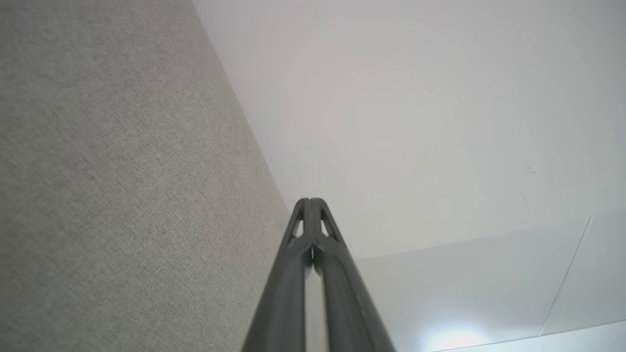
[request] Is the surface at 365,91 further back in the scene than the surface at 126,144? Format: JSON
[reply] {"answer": true}
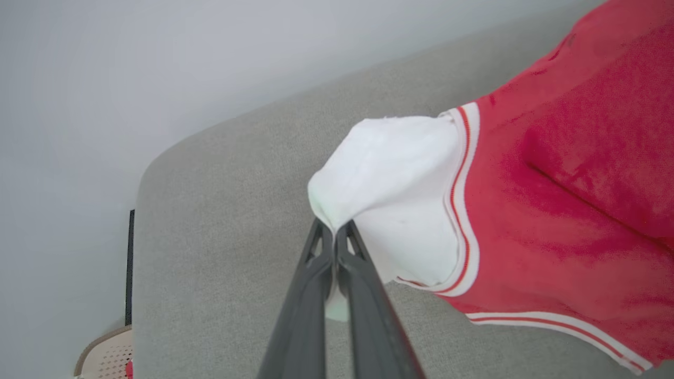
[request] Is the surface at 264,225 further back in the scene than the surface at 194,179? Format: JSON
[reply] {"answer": false}
